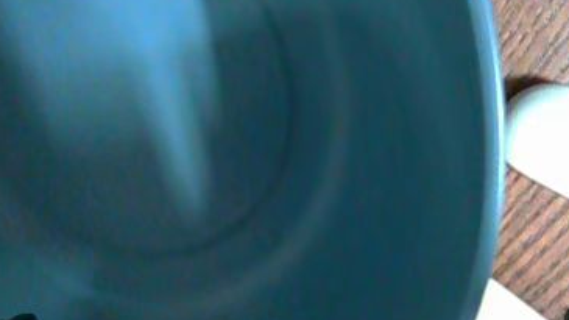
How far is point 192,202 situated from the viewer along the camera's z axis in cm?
14.1

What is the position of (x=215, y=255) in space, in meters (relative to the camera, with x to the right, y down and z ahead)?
(-0.019, 0.027, 0.143)

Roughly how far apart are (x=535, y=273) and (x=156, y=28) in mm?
117

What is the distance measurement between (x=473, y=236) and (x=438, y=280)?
0.012 meters

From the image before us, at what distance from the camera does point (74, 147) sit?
14.3cm

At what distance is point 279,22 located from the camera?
119 millimetres

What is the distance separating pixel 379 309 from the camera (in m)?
0.089

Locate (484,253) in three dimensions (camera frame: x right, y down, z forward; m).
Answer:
(0.024, 0.011, 0.061)

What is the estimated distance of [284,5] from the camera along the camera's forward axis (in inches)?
4.59

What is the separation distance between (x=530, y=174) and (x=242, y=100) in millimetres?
72

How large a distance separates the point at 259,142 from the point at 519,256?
0.243 feet

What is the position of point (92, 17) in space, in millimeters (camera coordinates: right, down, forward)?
(-50, -37, 131)

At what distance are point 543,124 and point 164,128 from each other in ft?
0.306

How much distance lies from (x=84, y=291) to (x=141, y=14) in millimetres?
82

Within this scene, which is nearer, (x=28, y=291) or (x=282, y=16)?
(x=282, y=16)

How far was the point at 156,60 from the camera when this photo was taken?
131 mm

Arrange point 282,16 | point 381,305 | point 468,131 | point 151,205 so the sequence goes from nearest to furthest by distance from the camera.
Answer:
1. point 468,131
2. point 381,305
3. point 282,16
4. point 151,205

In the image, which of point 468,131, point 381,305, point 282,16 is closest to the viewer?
point 468,131

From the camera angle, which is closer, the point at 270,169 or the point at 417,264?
the point at 417,264

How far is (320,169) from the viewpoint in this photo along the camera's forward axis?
0.402ft

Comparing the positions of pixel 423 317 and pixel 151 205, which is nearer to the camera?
pixel 423 317

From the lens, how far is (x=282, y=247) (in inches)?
5.15

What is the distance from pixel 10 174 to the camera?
147 mm
